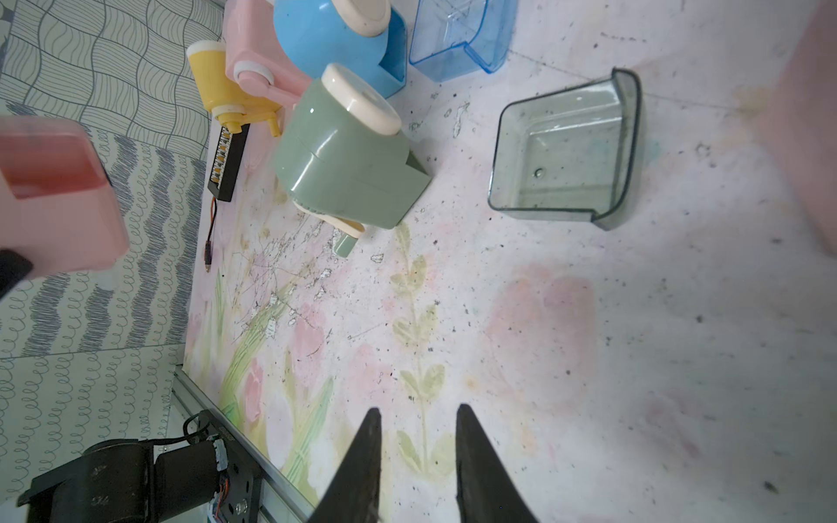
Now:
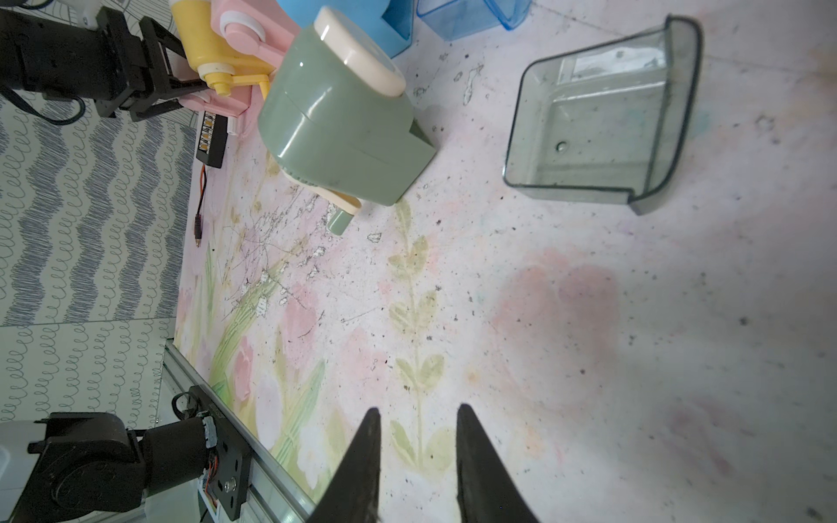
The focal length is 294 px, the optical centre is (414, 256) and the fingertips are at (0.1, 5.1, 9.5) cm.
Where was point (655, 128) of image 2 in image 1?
[616, 156]
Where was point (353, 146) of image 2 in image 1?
[357, 179]
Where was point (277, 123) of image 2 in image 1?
[288, 161]
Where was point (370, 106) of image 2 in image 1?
[371, 145]
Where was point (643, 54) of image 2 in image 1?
[601, 95]
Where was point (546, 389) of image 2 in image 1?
[537, 391]
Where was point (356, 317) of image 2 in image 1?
[362, 333]
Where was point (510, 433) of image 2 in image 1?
[507, 434]
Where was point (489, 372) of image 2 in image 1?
[486, 378]
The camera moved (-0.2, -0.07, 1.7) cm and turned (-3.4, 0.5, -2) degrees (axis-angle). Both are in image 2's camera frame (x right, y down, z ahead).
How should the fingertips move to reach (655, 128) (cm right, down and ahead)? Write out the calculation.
Same point in image 1: (616, 156)
Lens distortion: small
With the camera's turn undone = (616, 156) rotated by (3.4, -0.5, 2) degrees = (620, 144)
Shift in x = 620 − 655 = -35 px
Pixels from centre = 620 − 414 = 206 px
Depth = (focal length × move right − pixels from centre × move ahead) ÷ shift = (294 × (-0.2) − 206 × 1.7) ÷ (-35) = (-58.8 − 350.2) ÷ (-35) = -409 ÷ (-35) = 11.7 cm
Right of the camera ≈ 9.7 cm
Down from the camera ≈ -4.7 cm
Offset = (right, down, depth) − fingertips = (9.7, -4.7, 11.7) − (0.1, 5.1, 9.5) = (9.6, -9.8, 2.2) cm
Is that point where the fingertips would close? no
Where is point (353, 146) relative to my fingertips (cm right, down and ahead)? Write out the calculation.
Same point in image 1: (357, 179)
Lens distortion: small, but non-square pixels can throw off triangulation
Depth ≈ 14.8 cm
Right of the camera ≈ -3.1 cm
Down from the camera ≈ -5.1 cm
Offset = (right, down, depth) − fingertips = (-3.1, -5.1, 14.8) − (0.1, 5.1, 9.5) = (-3.2, -10.2, 5.3) cm
Is that point where the fingertips would close? no
